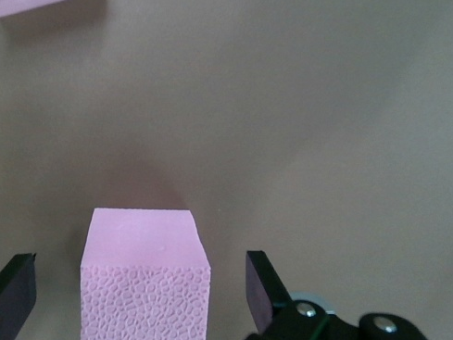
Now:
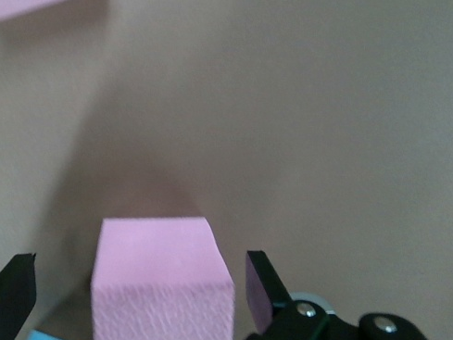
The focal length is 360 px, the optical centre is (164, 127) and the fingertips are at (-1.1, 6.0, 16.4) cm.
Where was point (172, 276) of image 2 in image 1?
[156, 260]
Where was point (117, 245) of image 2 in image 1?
[106, 231]
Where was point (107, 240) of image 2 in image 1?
[97, 226]
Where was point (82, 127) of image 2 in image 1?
[78, 121]
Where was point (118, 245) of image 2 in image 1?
[106, 231]
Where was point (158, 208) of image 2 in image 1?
[147, 201]
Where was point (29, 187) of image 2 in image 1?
[25, 177]
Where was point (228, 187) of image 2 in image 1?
[213, 183]
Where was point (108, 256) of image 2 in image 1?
[97, 240]
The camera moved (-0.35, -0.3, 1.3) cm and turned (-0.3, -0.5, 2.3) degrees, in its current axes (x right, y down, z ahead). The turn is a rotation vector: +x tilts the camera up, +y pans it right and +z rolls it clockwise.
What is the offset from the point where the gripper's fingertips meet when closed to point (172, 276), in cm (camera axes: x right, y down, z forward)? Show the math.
Same point in image 1: (156, 260)
Lens distortion: small
Without the rotation = (156, 260) rotated by (0.3, 0.5, -2.3) degrees = (164, 258)
Shift in y = 258 - 276 = -18 px
Pixels from centre = 258 - 127 = 131 px
Depth = (focal length * move down - pixels from centre * move ahead) / shift = (360 * (-0.3) - 131 * 1.3) / (-18) = (-108 - 170.3) / (-18) = -278.3 / (-18) = 15.5 cm
Right of the camera = (x - centre x) * depth / focal length = (172 - 164) * 15.5 / 360 = 0.3 cm
Down from the camera = (y - centre y) * depth / focal length = (276 - 127) * 15.5 / 360 = 6.4 cm
From the fingertips = (right, down, depth) - fingertips = (0.3, 6.4, 15.5) - (-1.1, 6.0, 16.4) = (1.4, 0.4, -0.9) cm
Would closing now pinch that exact spot? yes
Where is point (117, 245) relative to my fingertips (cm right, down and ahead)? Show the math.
Same point in image 1: (106, 231)
Lens distortion: small, but the point shifts too little to triangulate reliably
Depth by eye: about 17.0 cm
Right of the camera = (x - centre x) * depth / focal length = (117 - 164) * 17.0 / 360 = -2.2 cm
Down from the camera = (y - centre y) * depth / focal length = (245 - 127) * 17.0 / 360 = 5.6 cm
From the fingertips = (right, down, depth) - fingertips = (-2.2, 5.6, 17.0) - (-1.1, 6.0, 16.4) = (-1.1, -0.4, 0.6) cm
Would closing now pinch that exact spot? maybe
